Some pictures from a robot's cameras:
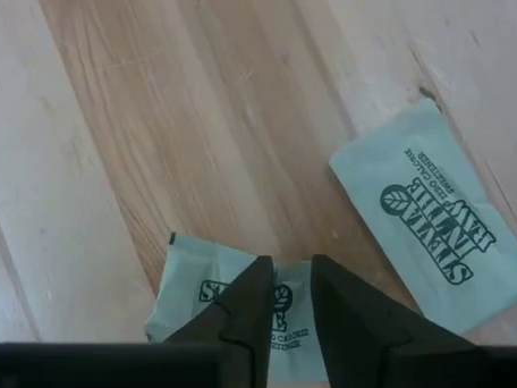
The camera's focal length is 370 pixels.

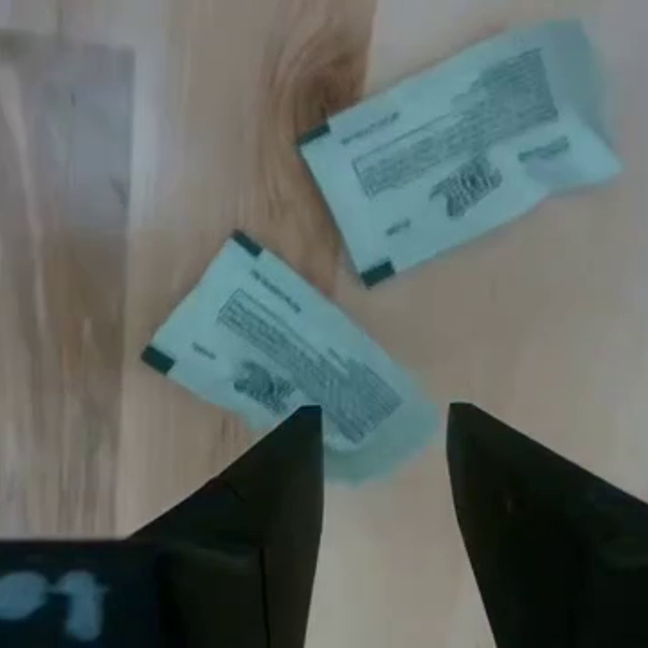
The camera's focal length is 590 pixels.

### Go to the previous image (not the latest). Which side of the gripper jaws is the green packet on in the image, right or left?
right

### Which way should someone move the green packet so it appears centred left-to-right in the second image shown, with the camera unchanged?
left

